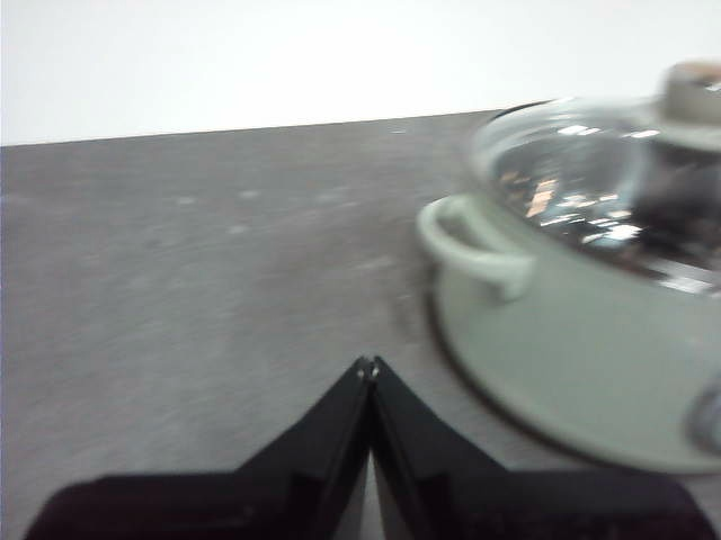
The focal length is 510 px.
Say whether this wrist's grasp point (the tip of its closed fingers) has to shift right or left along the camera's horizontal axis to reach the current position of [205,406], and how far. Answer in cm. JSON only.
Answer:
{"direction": "left", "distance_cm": 10.4}

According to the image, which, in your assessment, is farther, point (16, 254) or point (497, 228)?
point (16, 254)

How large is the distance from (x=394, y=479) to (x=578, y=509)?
4.3cm

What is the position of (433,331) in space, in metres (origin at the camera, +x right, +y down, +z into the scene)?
(0.049, 0.046, 0.390)

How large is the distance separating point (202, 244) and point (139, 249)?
0.181ft

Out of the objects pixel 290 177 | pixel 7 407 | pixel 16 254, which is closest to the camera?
pixel 7 407

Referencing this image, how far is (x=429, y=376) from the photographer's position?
1.162 ft

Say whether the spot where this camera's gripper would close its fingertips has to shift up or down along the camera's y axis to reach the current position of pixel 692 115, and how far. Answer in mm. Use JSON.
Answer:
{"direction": "up", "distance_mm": 106}

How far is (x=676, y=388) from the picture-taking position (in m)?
0.233

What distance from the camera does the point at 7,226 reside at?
493 mm

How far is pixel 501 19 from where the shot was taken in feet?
2.404

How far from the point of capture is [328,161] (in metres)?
0.636

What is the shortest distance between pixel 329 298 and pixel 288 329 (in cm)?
4.7

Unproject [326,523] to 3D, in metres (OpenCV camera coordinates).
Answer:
(-0.006, 0.038, 0.077)

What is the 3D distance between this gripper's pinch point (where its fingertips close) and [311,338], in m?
0.252

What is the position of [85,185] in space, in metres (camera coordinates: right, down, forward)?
(-0.314, -0.095, 0.568)

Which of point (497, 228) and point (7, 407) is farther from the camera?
point (7, 407)

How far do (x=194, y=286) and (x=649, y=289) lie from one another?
337 mm

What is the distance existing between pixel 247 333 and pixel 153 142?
1.338ft

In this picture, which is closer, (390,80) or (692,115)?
(692,115)

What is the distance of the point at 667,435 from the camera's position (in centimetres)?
24.9

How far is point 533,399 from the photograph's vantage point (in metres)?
0.282

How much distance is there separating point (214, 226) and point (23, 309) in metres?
0.174

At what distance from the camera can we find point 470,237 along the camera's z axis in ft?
0.956

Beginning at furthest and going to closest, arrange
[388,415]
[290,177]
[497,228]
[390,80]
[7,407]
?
[390,80]
[290,177]
[7,407]
[497,228]
[388,415]

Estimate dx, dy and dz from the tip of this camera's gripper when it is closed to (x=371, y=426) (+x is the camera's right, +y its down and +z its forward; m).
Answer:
(0.001, 0.009, -0.017)

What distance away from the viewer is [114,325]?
0.385 meters
